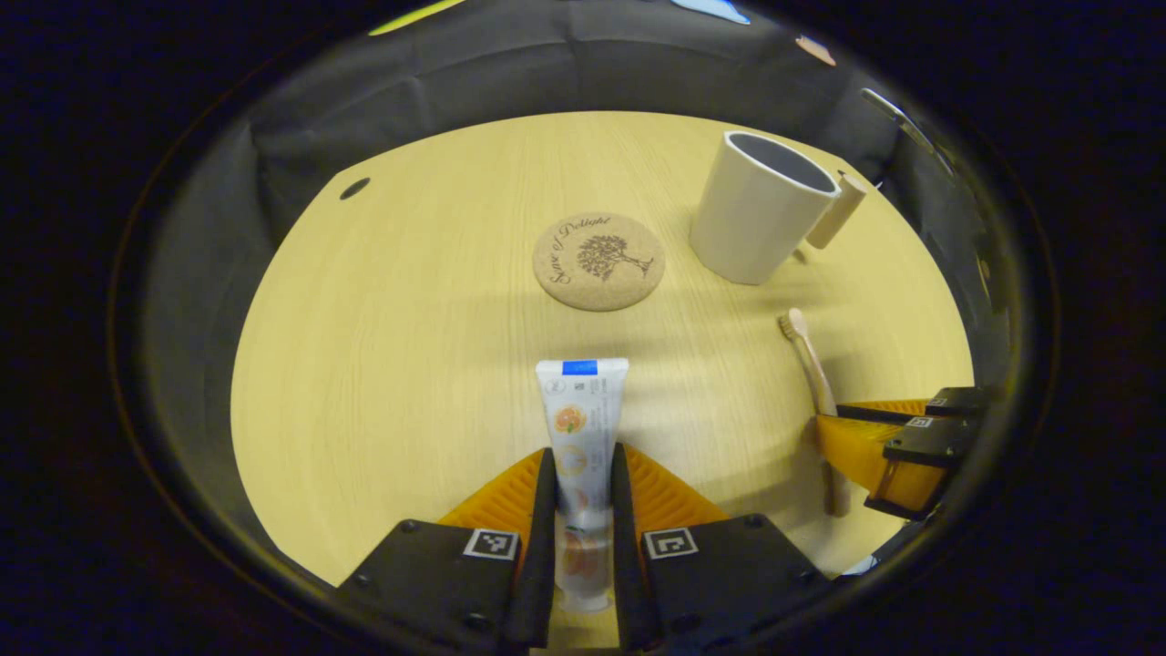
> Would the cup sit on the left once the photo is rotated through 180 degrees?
yes
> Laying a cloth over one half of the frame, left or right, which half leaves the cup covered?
right
